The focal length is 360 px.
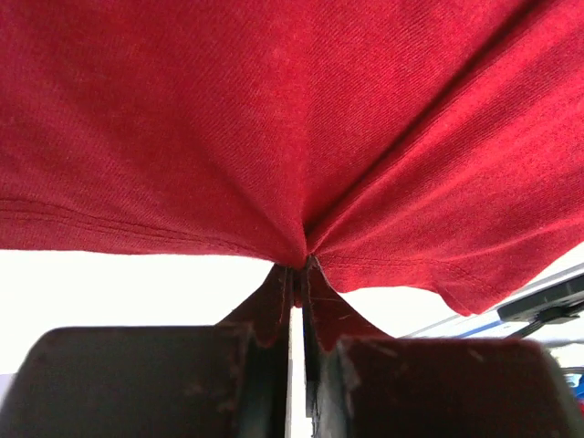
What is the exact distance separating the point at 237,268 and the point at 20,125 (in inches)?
3.59

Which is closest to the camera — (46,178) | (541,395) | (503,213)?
(541,395)

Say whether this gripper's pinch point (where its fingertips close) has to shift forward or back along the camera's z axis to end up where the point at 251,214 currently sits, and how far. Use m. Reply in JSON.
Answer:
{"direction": "back", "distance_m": 0.031}

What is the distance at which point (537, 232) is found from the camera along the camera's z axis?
147 mm

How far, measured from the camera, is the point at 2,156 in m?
0.091

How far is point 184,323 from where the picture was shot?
0.206 m

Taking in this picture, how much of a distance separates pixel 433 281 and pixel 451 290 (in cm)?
1.2

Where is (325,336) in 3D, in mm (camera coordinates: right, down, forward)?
(6, 23, 70)

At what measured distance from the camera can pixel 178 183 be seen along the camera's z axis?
10.5 centimetres

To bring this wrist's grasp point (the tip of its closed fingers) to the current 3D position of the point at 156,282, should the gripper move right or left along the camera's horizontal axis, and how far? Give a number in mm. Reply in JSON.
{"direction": "left", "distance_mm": 61}

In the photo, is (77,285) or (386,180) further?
(77,285)

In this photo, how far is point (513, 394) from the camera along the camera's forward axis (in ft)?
0.098

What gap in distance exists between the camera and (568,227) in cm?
14.8

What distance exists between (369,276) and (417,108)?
0.296ft

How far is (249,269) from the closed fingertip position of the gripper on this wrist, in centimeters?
2.3

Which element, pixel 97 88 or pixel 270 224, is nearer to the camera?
pixel 97 88

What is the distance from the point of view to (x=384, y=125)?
100 millimetres

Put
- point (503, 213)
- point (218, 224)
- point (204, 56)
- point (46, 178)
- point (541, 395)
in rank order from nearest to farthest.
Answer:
point (541, 395)
point (204, 56)
point (46, 178)
point (218, 224)
point (503, 213)

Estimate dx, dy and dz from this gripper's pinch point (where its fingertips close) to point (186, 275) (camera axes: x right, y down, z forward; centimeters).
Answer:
(-4.7, 0.4, 0.1)

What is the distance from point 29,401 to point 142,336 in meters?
0.010

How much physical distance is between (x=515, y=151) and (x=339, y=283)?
8.9 cm

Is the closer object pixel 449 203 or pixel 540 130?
pixel 540 130

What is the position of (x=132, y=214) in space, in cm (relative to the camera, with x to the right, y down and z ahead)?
(-5.1, -0.1, 11.1)

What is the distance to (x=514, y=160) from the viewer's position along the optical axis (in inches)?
4.69

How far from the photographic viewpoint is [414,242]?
14.9 cm

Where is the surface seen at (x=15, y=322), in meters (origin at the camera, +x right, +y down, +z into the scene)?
(-0.132, 0.048, 0.165)

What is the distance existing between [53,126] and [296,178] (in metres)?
0.064
